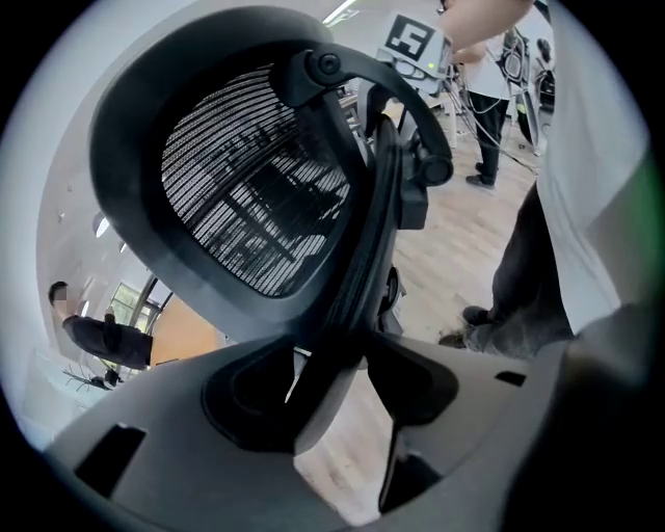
Seen from the camera, of the spot at pixel (198, 319) and the spot at pixel (403, 310) the further one is the spot at pixel (403, 310).
Along the camera's viewing axis, the spot at pixel (459, 324) is 76.1 centimeters out.
Between the spot at pixel (437, 257) and the spot at pixel (402, 247), the nearer to the camera turns out to be the spot at pixel (437, 257).
